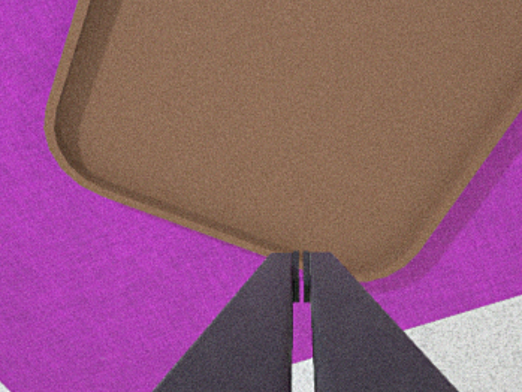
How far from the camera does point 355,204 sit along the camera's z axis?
13.26 inches

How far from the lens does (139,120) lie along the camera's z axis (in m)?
0.316

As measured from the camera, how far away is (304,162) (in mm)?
324

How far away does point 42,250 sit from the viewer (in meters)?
0.368

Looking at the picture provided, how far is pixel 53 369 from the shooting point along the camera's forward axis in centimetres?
42.2

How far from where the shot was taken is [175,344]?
405 millimetres

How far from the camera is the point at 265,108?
0.308 m

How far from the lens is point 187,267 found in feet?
1.213

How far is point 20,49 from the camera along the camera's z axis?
30.1 cm
